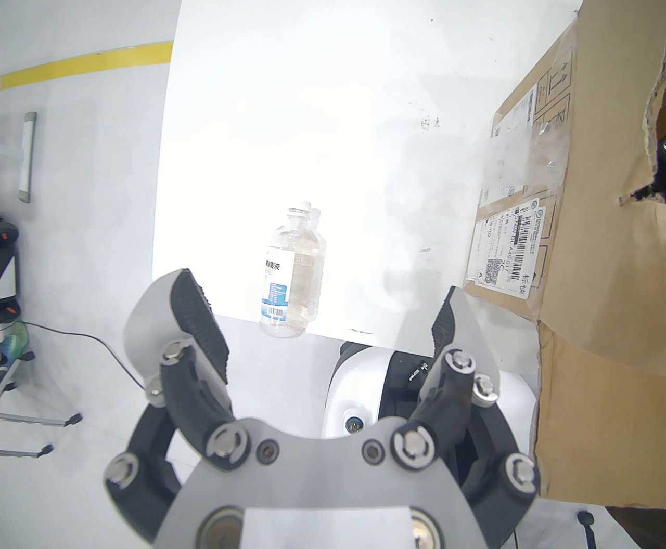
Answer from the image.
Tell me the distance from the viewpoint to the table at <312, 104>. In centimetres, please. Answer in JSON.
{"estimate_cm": 34.5}
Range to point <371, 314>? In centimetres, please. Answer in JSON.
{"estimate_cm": 36.2}
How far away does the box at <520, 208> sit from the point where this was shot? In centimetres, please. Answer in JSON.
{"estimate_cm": 21.7}
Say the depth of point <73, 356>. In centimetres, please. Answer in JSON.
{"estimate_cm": 124.2}
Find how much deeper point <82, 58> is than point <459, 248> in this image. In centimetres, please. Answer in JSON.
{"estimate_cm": 72.4}
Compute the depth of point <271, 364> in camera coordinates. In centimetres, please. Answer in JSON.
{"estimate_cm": 102.8}
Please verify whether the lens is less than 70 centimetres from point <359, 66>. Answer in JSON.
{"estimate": true}
